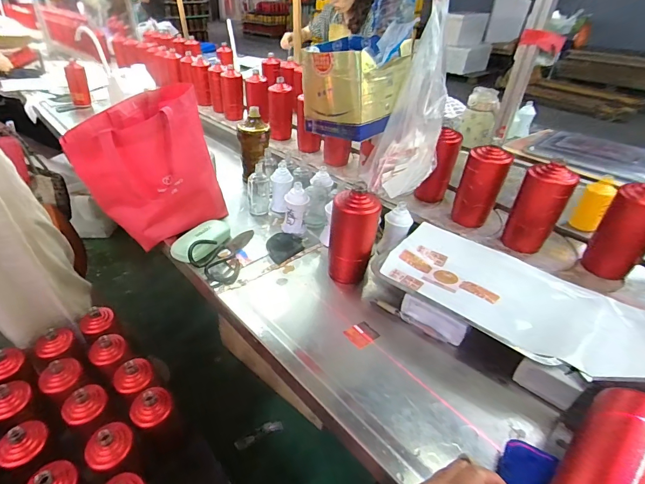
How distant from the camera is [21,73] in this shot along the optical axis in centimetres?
198.3

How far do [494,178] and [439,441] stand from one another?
559 mm

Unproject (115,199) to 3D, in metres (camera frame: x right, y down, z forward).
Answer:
(-0.415, -0.085, 0.679)

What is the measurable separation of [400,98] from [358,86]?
96mm

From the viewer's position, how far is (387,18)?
61.4 cm

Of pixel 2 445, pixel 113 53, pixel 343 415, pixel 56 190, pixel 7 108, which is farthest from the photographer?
pixel 113 53

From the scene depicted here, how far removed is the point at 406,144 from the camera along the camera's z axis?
679mm

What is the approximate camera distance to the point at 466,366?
0.585 meters

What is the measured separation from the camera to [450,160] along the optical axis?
2.889 ft

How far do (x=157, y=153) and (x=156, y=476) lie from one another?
2.117ft

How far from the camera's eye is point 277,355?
1.804ft

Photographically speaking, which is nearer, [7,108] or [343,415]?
[343,415]

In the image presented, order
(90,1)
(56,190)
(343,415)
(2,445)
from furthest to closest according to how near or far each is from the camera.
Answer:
(90,1) > (56,190) > (2,445) > (343,415)

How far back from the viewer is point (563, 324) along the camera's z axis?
627mm

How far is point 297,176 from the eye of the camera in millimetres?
918

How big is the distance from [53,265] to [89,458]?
0.441 m

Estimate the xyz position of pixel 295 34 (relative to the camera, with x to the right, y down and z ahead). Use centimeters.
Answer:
(-15.2, -109.9, 190.9)

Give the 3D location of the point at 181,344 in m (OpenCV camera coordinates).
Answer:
(-0.513, 0.371, 1.250)

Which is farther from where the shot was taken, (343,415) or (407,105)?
(407,105)

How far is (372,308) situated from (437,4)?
1.628 ft

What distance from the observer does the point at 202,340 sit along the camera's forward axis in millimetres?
1254

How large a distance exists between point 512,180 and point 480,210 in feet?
0.884

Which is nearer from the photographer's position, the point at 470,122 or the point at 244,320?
the point at 244,320
